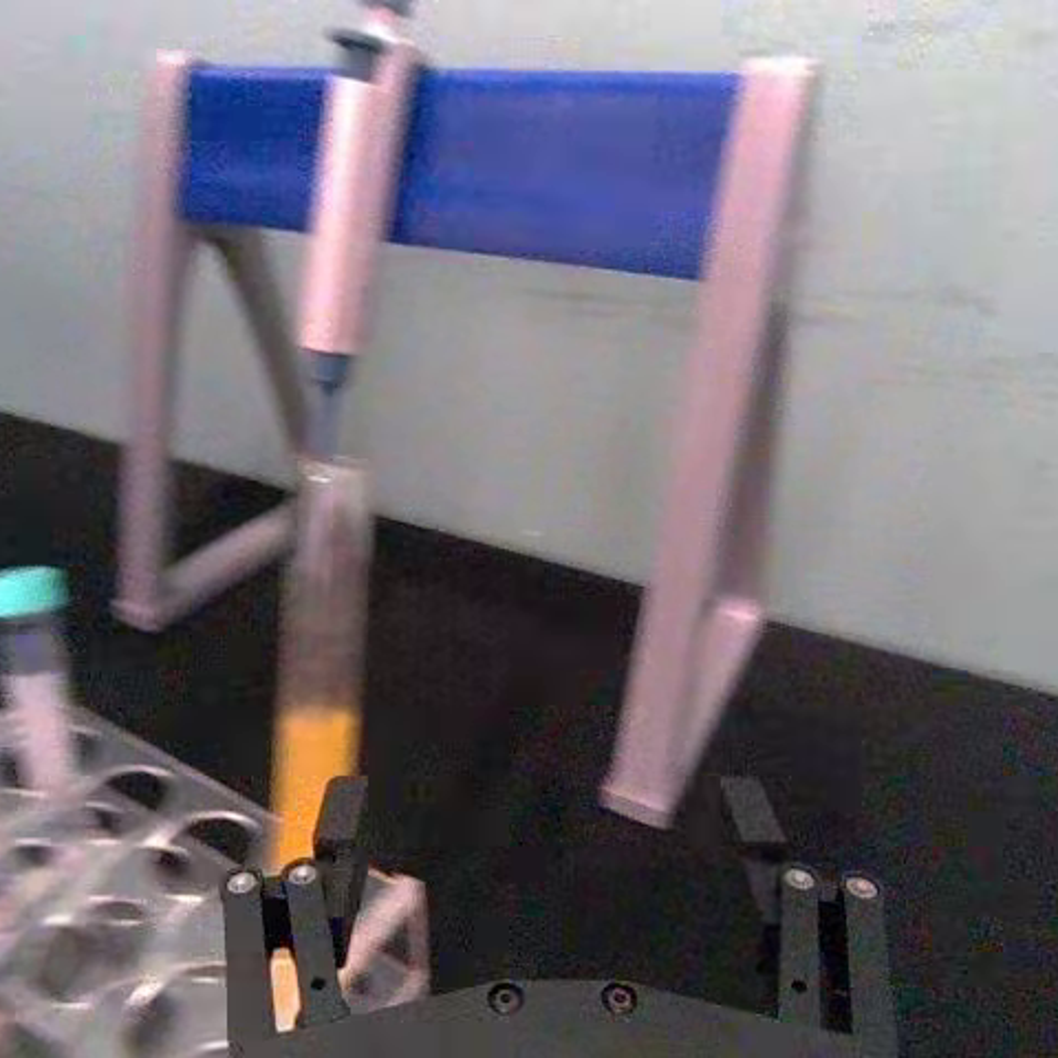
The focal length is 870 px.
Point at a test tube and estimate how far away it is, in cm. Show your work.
Position in the image: (20, 600)
Edges: (18, 567), (29, 787)
Size in the image = sqrt((29 - 18)^2 + (787 - 567)^2) = 220 px
True size ≈ 7.0 cm
Depth = focal length * true size / size in the image = 870 * 7.0 / 220 = 27.7 cm
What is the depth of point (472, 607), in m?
0.486
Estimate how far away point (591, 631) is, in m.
0.467
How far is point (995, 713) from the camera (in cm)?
40.8
